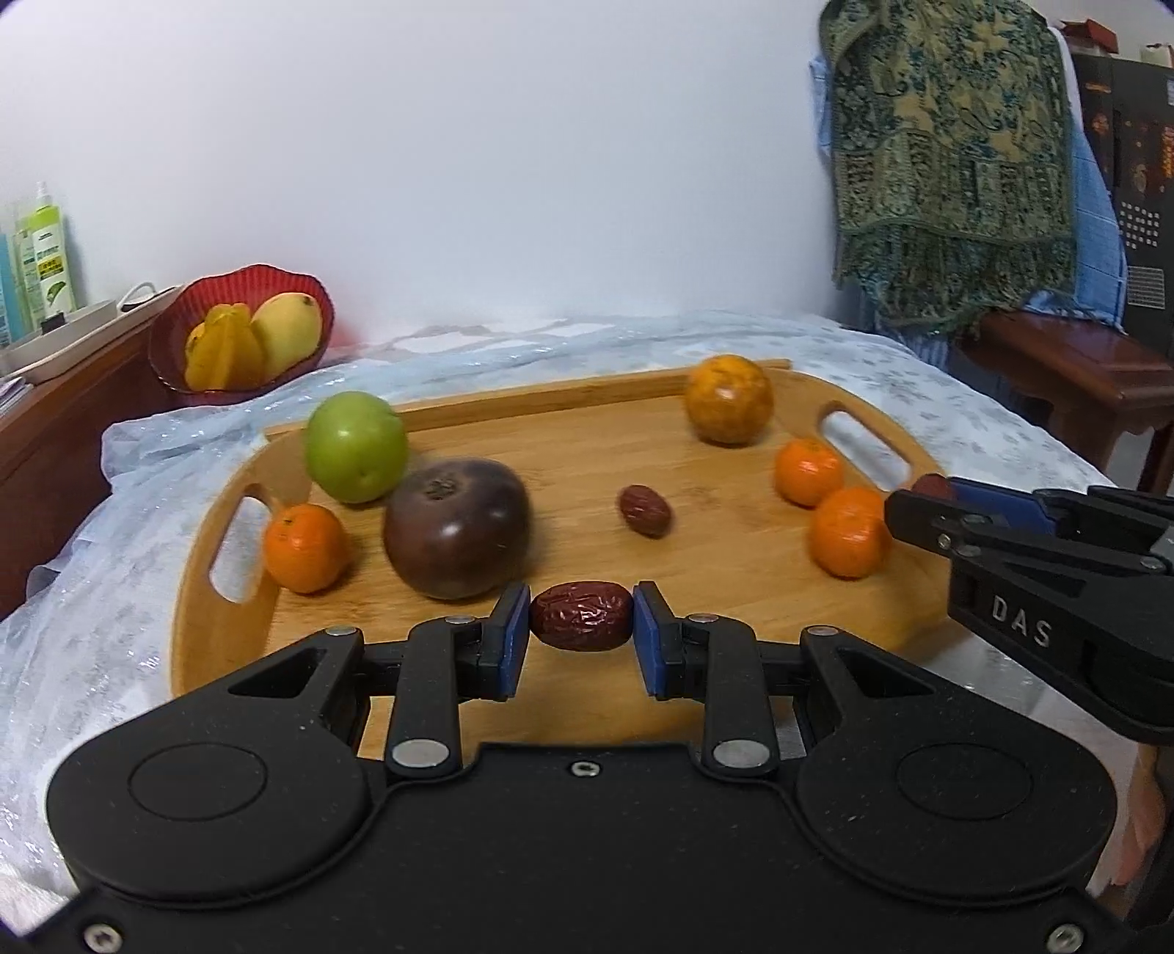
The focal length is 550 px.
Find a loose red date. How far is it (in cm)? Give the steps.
Pixel: (645, 511)
Edge pixels: (617, 497), (672, 525)
Size in pixels = √((672 − 617)² + (525 − 497)²) = 62 px
True size ≈ 2.9 cm
Depth = focal length × true size / size in pixels = 550 × 2.9 / 62 = 25.7 cm
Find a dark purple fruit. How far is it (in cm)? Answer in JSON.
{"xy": [456, 538], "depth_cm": 20.3}
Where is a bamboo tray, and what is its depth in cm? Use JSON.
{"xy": [558, 423], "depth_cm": 35.2}
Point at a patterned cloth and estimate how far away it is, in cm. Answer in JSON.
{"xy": [946, 162], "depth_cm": 57.9}
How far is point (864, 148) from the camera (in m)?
0.62
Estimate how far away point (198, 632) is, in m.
0.17
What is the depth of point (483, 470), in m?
0.23
